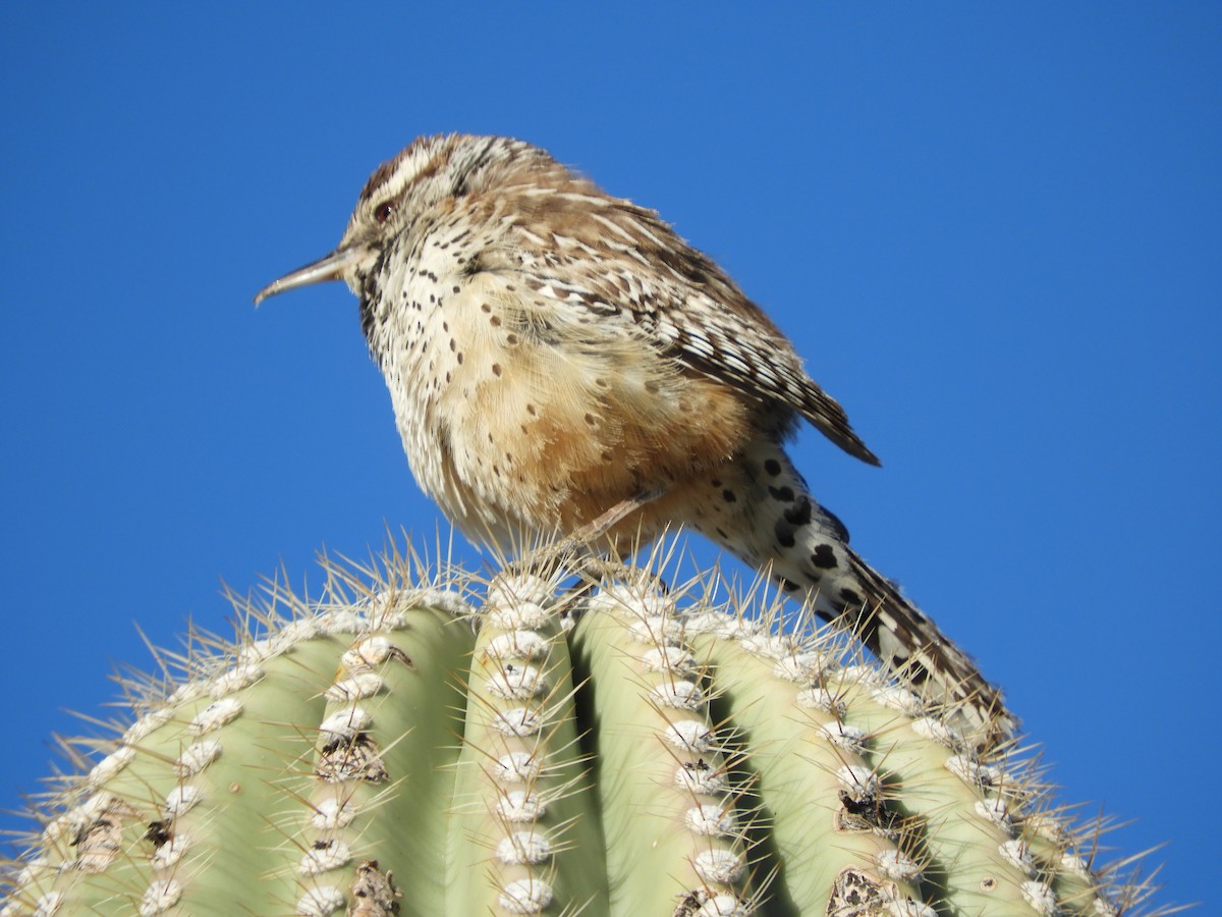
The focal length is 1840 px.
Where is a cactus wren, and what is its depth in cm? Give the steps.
Location: (604, 379)
Edges: (359, 202), (1001, 709)
Span in pixels = √((1001 − 359)² + (709 − 202)²) = 818 px
Actual span ≈ 16.0 cm
Depth = focal length × actual span ÷ span in pixels = 1840 × 16.0 ÷ 818 = 36.0 cm
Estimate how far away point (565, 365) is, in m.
0.345
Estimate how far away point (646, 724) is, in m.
0.237
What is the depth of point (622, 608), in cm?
25.3
